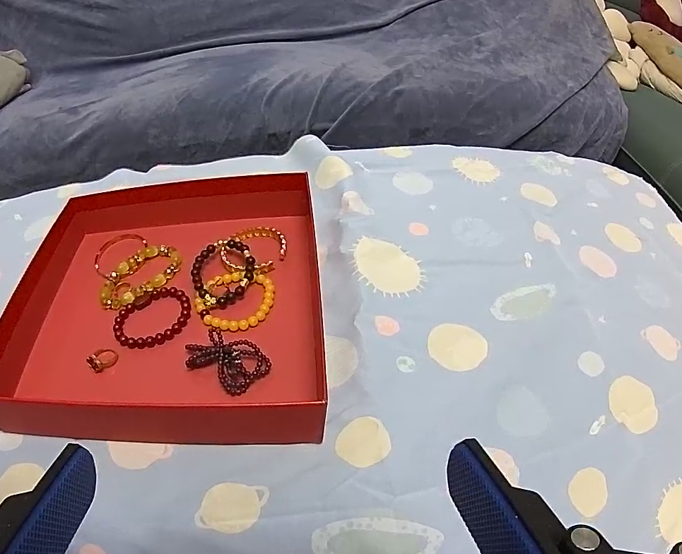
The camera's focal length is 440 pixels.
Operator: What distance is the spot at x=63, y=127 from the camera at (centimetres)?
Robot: Approximately 82.6cm.
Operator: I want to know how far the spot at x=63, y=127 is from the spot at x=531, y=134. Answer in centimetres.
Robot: Roughly 111.5cm.
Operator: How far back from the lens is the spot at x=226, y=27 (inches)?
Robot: About 43.4in from the camera.
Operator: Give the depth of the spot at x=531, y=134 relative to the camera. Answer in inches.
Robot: 38.9in or so.
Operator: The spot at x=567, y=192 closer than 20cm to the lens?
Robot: No
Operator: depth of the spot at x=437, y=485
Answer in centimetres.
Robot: The depth is 23.8cm.
